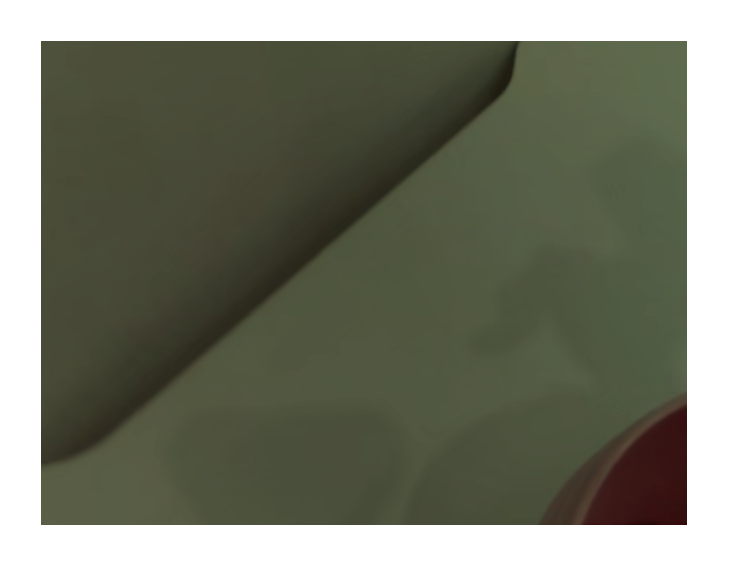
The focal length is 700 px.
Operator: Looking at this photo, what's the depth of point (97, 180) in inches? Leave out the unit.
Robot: 10.7
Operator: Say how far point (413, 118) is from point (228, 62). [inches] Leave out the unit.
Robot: 6.0
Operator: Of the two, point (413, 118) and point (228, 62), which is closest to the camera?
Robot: point (228, 62)
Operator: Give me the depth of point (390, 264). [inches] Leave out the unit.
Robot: 14.5
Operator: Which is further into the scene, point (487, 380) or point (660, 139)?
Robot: point (660, 139)
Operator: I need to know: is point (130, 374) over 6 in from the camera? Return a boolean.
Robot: True
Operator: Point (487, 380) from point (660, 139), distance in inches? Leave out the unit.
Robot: 7.0
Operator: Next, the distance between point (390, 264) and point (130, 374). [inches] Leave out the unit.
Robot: 5.7
